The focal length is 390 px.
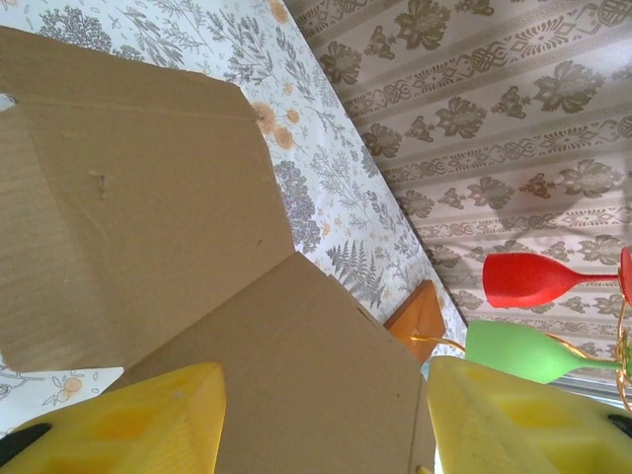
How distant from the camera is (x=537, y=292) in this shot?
0.518 metres

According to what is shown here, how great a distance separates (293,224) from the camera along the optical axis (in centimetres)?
52.3

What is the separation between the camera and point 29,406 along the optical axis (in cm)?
30.5

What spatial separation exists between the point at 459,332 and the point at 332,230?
1.564ft

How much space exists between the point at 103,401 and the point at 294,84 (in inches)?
20.82

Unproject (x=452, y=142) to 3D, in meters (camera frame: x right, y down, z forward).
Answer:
(0.205, -0.146, 0.591)

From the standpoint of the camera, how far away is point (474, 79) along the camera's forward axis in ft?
1.669

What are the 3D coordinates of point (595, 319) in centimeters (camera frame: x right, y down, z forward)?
(51.5, 15.2, 70.9)

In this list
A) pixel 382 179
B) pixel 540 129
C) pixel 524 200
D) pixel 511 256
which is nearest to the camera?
pixel 540 129

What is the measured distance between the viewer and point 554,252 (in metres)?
0.647

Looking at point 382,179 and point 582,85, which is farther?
point 382,179

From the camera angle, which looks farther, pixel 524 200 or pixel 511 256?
pixel 524 200

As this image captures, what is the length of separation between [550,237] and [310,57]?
0.480 meters

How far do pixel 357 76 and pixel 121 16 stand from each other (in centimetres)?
33.1

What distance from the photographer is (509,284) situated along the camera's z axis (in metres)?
0.541

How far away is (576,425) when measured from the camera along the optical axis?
0.201 ft

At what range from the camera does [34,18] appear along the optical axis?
1.059 feet

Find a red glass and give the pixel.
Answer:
(538, 279)

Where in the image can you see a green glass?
(533,351)
